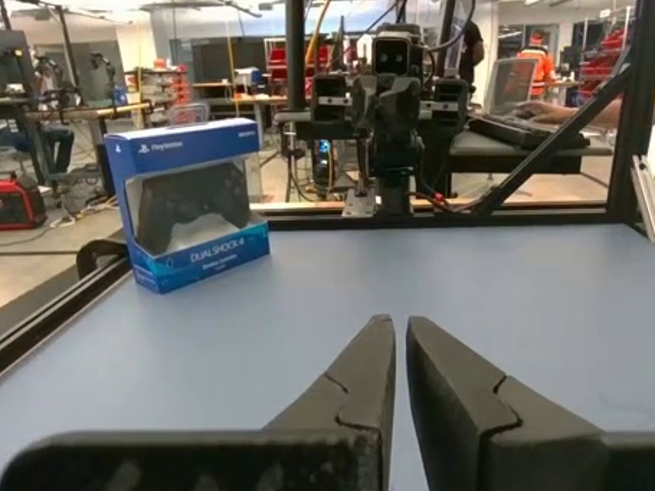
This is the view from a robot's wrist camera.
**Question:** What's the camera depth reading for the blue box at [187, 202]? Measure in centimeters.
**Answer:** 63.3 cm.

**Question:** Depth reading at the point at [389, 264]? Measure in centimeters.
**Answer:** 66.2 cm.

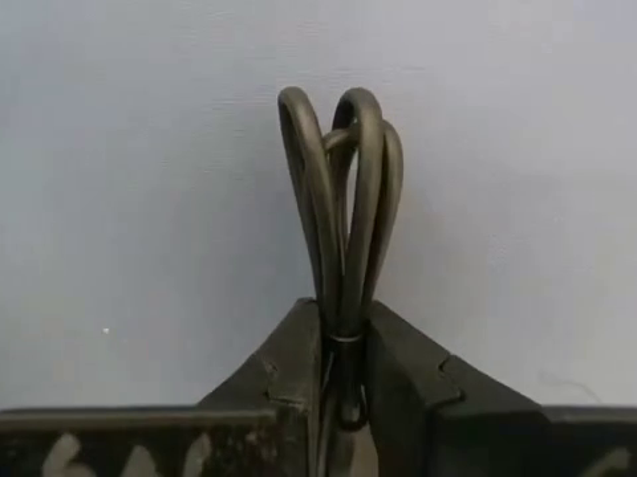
**Question:** What's the camera depth reading for the point at [222, 351]? Measure in centimeters.
**Answer:** 12.9 cm.

**Question:** Depth reading at the point at [354, 118]? Measure in centimeters.
**Answer:** 9.6 cm.

